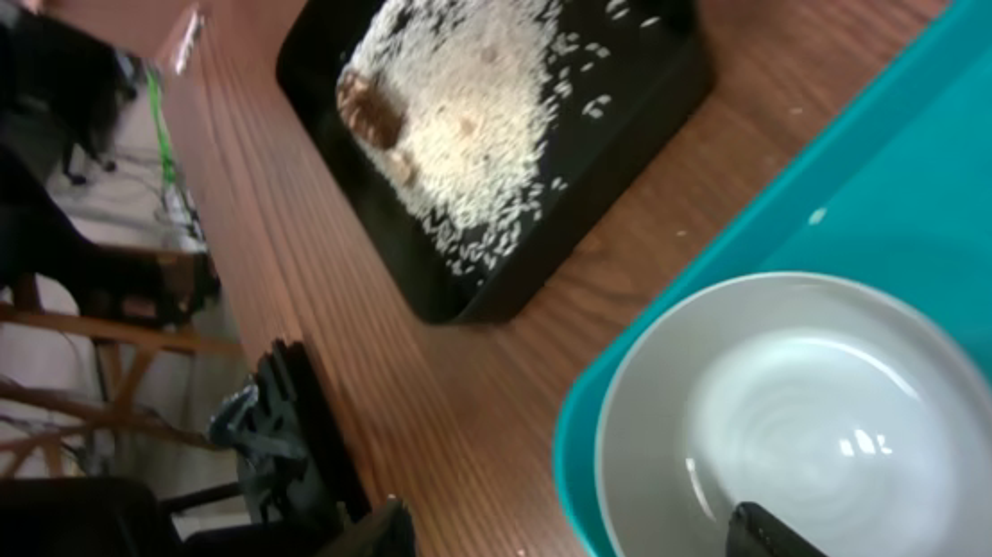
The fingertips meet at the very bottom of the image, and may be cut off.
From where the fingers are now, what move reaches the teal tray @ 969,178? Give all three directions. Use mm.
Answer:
136 millimeters right; 33 millimeters up; 128 millimeters forward.
